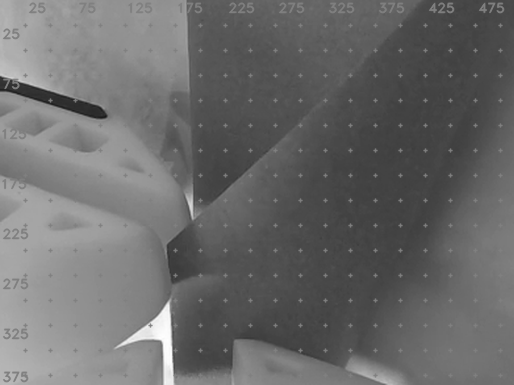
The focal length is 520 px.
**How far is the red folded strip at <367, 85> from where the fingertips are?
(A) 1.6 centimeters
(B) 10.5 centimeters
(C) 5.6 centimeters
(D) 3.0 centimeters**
C

